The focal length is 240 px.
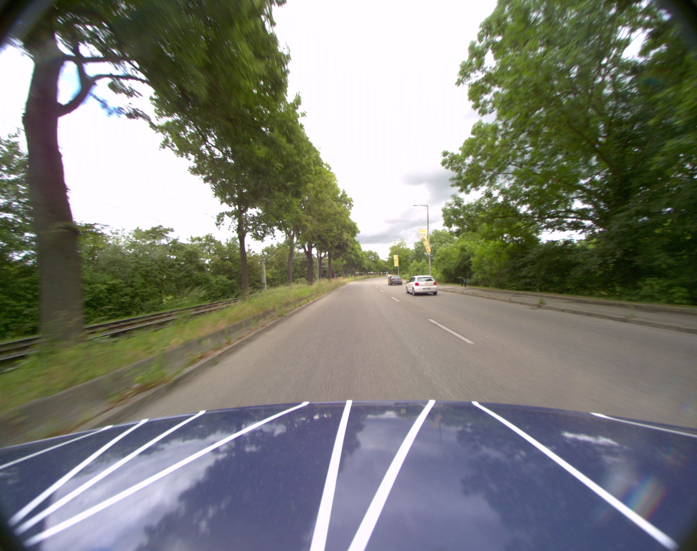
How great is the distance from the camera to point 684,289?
9.15 m

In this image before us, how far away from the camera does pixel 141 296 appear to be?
20245mm

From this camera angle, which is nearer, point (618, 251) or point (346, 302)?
point (618, 251)

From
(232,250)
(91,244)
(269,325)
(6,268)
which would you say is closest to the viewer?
(91,244)

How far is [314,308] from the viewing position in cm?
1274

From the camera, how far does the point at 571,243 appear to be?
14588 millimetres

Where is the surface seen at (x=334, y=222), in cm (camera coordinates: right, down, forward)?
(-146, -521, 2292)

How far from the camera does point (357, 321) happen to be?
900 centimetres

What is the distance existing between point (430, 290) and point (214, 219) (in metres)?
12.5

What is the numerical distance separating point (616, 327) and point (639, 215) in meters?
6.29

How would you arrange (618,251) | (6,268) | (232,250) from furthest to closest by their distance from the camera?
(232,250), (6,268), (618,251)

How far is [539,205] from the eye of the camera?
46.5 feet

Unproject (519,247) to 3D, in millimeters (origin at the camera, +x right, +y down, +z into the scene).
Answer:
(11622, -2097, 16755)

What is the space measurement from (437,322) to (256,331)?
18.4 feet

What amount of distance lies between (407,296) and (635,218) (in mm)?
11126

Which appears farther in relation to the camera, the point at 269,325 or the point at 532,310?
the point at 532,310

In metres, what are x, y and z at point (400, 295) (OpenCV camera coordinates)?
(3.84, 1.27, 18.63)

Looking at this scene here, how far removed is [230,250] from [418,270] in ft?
115

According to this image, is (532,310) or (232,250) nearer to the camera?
(532,310)

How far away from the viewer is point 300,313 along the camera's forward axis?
1120cm

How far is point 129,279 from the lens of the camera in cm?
1886

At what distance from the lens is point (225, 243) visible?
36.8 metres

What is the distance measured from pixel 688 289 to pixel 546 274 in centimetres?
471
